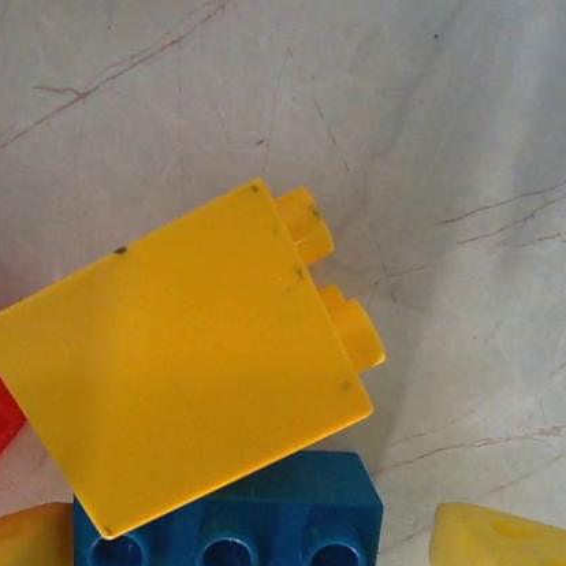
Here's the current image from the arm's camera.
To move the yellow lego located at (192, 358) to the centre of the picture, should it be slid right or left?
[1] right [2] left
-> 1
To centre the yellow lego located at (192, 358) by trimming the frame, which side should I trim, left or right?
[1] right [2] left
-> 1
